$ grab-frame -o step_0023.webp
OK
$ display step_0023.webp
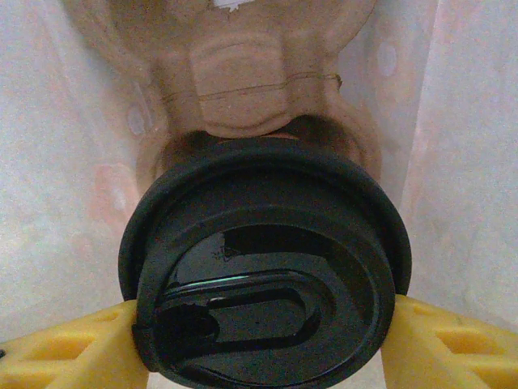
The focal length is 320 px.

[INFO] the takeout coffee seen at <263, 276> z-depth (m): 0.079
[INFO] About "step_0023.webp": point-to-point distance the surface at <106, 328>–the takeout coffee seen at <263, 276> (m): 0.039
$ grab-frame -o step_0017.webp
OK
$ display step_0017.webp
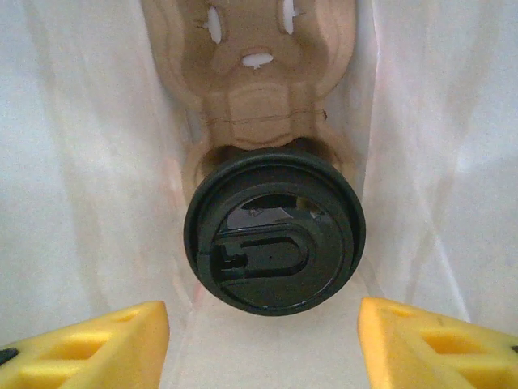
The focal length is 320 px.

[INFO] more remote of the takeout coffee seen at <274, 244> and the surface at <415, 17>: surface at <415, 17>
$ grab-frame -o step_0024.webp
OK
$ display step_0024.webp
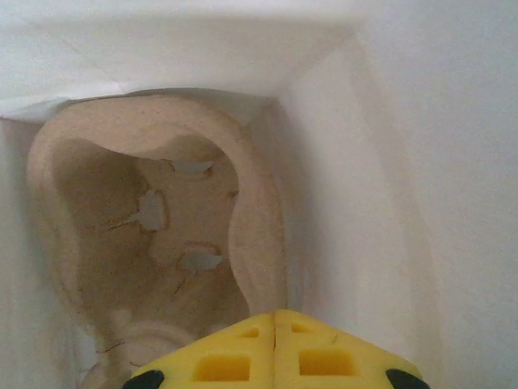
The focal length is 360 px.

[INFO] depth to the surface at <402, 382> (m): 0.058
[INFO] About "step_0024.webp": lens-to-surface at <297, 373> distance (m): 0.063
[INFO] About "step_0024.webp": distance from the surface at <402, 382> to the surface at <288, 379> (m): 0.019
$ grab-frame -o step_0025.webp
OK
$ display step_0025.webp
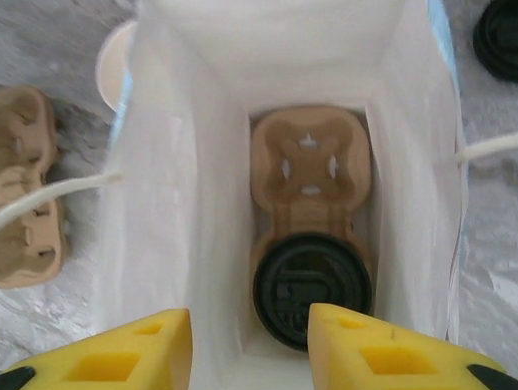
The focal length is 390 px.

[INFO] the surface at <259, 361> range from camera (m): 0.299
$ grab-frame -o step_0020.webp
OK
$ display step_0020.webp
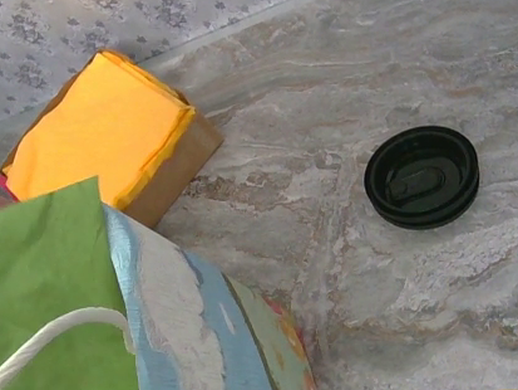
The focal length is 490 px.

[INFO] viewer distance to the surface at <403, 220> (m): 0.399
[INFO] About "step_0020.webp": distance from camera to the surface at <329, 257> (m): 0.448
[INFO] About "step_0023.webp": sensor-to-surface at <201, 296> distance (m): 0.081
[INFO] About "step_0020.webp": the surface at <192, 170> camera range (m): 0.537
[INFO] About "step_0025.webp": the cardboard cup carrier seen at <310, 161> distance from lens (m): 0.399
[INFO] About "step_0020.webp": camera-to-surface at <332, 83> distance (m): 0.526
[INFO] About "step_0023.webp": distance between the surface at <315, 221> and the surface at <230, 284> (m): 0.027
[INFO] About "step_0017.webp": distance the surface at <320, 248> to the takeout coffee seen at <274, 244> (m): 0.021
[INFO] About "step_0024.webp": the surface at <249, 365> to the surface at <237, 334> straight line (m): 0.010
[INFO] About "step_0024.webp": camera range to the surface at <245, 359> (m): 0.071
